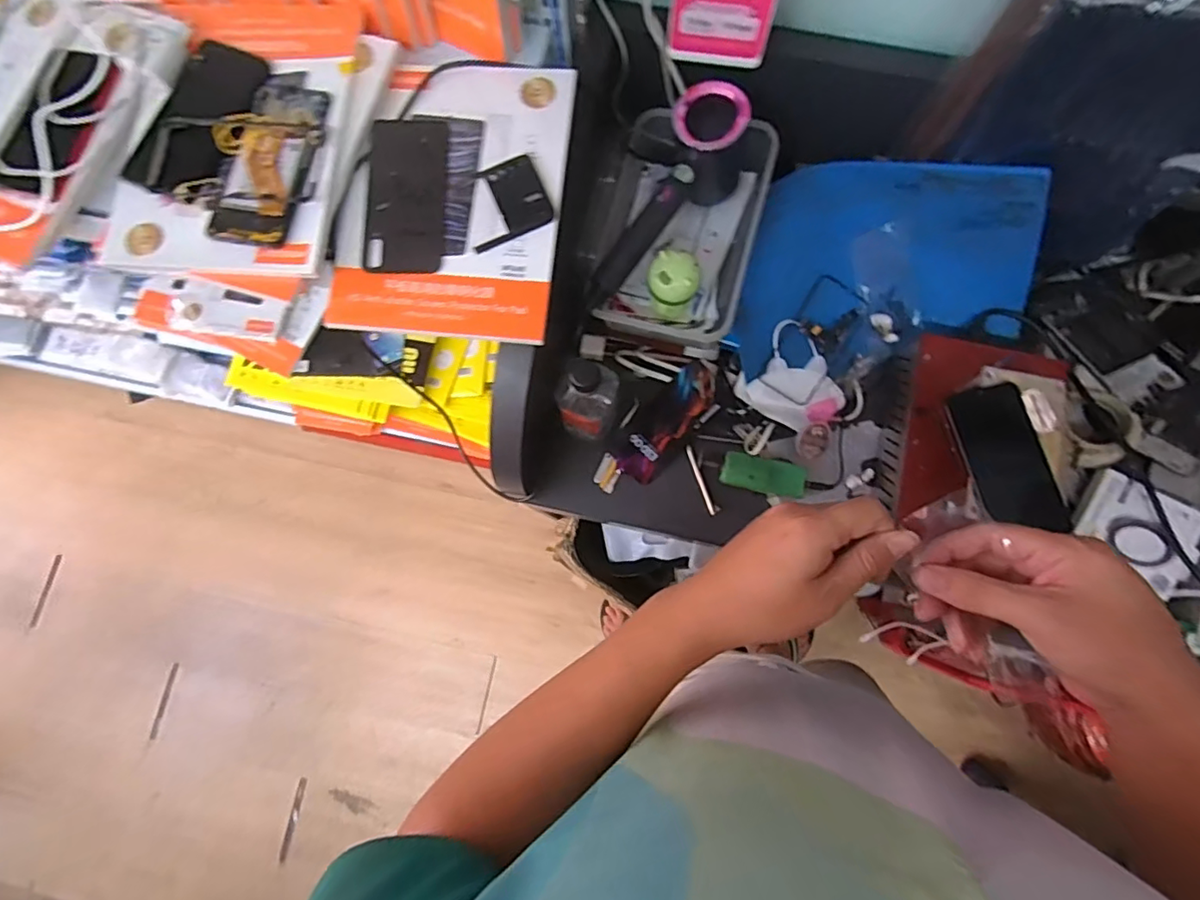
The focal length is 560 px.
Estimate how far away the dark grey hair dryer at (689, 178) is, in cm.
59.8
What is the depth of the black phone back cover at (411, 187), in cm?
51.5
